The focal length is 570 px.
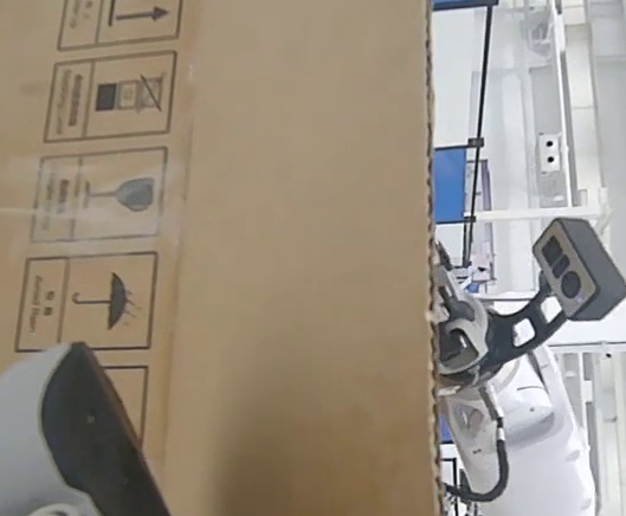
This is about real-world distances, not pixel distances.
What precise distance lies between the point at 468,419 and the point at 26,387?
1.278 ft

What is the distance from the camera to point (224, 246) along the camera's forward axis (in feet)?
0.530

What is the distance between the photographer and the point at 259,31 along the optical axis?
171mm

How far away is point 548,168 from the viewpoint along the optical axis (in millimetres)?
5532

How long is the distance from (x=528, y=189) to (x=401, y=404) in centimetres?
587.5

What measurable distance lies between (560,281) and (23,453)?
0.359m

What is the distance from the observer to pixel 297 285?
12.4 centimetres

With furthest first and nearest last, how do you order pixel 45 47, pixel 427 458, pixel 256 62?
1. pixel 45 47
2. pixel 256 62
3. pixel 427 458

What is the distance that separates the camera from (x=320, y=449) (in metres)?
0.103

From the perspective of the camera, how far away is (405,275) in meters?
0.096

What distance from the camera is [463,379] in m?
0.400

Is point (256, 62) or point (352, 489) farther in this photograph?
point (256, 62)

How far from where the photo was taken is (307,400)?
0.363ft

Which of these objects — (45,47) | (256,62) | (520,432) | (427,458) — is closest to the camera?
(427,458)

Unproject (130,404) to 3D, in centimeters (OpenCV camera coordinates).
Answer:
(-5.7, 4.6, 17.8)

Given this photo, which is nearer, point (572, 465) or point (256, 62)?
point (256, 62)

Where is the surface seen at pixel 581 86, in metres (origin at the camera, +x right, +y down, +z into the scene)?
(2.831, -1.814, 6.027)

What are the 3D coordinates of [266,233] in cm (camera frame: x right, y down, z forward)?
(-1.1, -0.6, 14.2)

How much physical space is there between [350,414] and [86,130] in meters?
0.163

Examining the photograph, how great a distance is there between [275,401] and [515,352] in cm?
32.2

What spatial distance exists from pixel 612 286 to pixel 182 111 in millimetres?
276

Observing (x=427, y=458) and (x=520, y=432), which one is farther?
(x=520, y=432)

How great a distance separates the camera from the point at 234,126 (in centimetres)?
17.2
